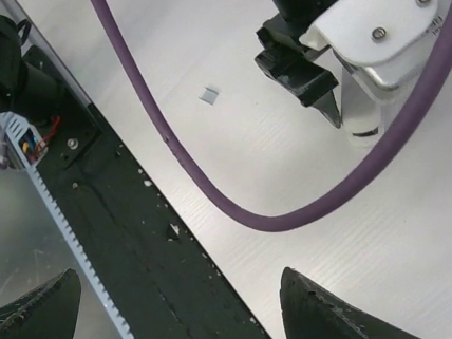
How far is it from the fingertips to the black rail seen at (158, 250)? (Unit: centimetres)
28.5 centimeters.
